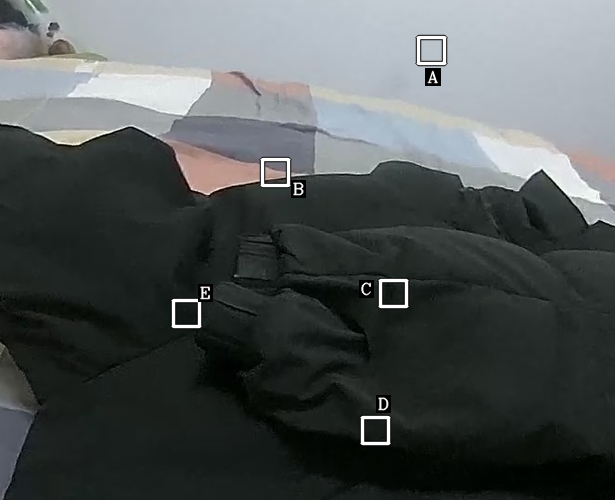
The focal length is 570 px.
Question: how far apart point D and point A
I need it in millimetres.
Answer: About 1757 mm.

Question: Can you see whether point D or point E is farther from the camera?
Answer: Point E.

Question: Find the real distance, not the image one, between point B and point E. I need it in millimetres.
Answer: About 329 mm.

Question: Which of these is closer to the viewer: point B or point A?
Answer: Point B.

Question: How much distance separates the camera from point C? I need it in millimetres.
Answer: About 277 mm.

